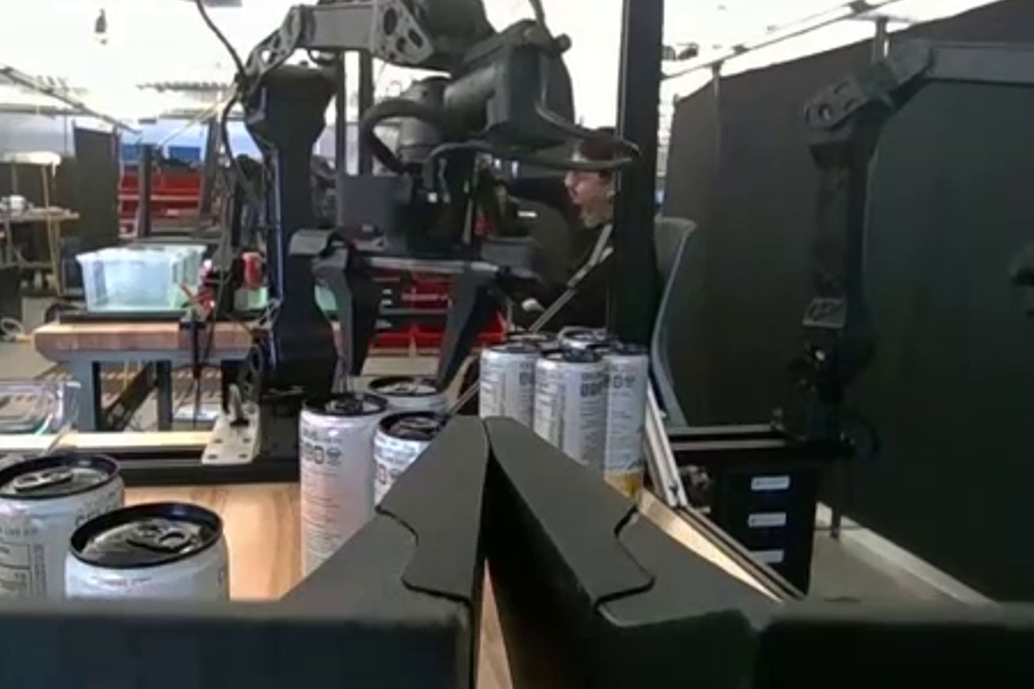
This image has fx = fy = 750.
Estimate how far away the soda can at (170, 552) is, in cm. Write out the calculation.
Physical span ≈ 5.6 cm
Endpoints: (70, 552), (226, 552)
Apparent span = 226 − 70 = 156 px
Distance from the camera = focal length × physical span / apparent span = 750 × 5.6 / 156 = 26.9 cm
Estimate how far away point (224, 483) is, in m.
0.747
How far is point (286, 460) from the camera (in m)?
0.771
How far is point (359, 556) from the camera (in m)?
0.065
